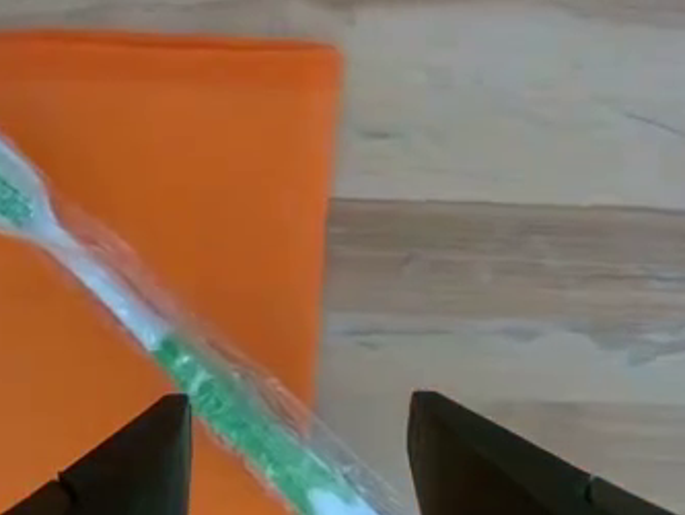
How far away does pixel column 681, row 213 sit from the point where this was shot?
0.145 m
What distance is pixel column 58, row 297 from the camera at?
0.133 m
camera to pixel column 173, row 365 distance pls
0.139 m
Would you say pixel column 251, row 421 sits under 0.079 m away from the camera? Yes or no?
No
